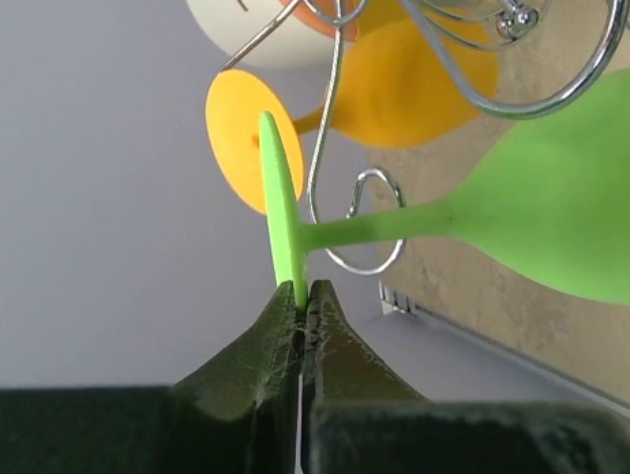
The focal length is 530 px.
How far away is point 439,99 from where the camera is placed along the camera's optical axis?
305mm

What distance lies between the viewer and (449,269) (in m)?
0.688

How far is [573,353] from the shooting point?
1.835 ft

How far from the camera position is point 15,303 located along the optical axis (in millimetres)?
592

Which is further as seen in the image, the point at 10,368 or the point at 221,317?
the point at 221,317

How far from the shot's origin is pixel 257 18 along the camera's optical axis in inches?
17.37

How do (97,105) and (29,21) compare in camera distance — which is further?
(97,105)

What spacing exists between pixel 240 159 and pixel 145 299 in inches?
17.23

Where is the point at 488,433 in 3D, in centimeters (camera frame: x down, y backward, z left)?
(1.2, -3.2, -1.0)

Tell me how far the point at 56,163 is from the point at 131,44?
0.155m

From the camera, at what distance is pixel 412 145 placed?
1.061 ft

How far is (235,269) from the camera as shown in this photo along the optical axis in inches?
28.23

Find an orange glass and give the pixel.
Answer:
(405, 79)

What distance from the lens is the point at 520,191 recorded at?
0.146 m

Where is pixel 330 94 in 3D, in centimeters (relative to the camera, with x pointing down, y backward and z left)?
(-5.9, -21.9, -0.7)

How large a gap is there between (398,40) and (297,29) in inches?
5.94

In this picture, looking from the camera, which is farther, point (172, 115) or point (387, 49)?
point (172, 115)

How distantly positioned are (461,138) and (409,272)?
0.770 feet
